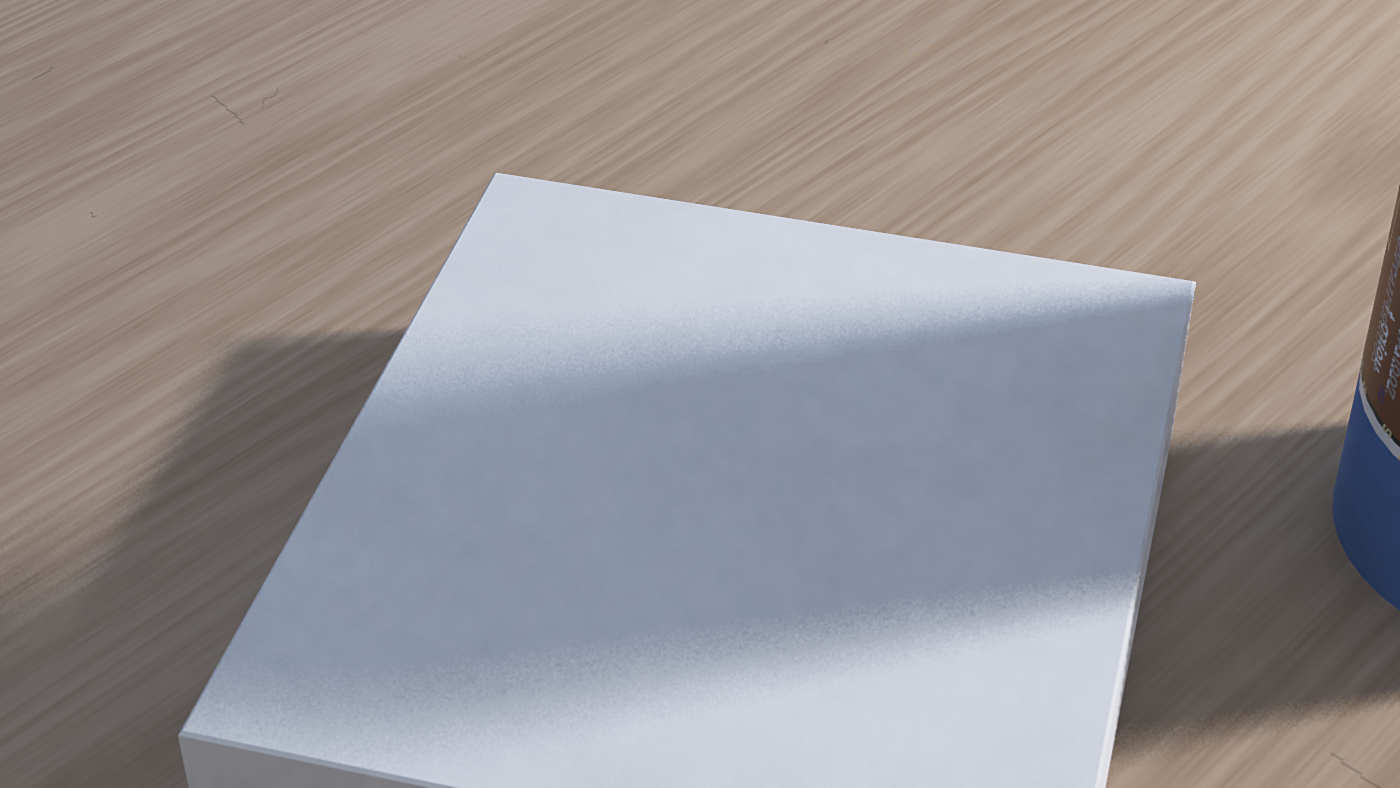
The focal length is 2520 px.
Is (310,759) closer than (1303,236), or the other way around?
(310,759)

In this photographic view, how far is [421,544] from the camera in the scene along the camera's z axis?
0.54 metres

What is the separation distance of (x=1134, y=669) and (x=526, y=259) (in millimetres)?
175

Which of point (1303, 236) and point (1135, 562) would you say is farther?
point (1303, 236)

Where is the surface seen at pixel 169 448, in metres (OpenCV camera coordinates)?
(-0.134, 0.014, 0.635)

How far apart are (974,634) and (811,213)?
219 millimetres

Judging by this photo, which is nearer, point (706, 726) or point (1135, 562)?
point (706, 726)

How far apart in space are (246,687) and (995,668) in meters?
0.15

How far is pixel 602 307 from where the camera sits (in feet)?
1.96

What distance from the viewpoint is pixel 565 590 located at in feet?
1.73

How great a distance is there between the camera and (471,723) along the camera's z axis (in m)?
0.50

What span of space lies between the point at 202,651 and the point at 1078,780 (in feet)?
0.69

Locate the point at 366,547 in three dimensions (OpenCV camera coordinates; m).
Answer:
(-0.071, 0.033, 0.536)

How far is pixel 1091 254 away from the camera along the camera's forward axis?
69.5 centimetres

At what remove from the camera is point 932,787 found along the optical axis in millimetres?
485

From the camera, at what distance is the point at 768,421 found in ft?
1.86

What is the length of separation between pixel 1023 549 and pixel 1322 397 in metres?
0.15

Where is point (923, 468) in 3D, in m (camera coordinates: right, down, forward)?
(0.049, 0.016, 0.555)

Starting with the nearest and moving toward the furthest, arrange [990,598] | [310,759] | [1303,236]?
[310,759] < [990,598] < [1303,236]

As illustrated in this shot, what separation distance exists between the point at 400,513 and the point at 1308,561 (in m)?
0.22

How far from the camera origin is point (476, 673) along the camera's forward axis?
508 millimetres

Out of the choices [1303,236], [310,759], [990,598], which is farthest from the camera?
[1303,236]

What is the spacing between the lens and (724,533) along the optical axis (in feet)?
1.77
